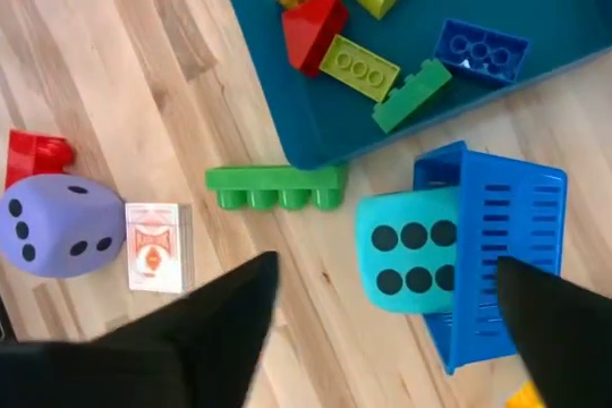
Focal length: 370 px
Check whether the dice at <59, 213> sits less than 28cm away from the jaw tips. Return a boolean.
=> false
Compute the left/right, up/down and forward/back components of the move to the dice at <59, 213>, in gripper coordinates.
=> 27.9cm left, then 6.8cm down, then 21.2cm forward
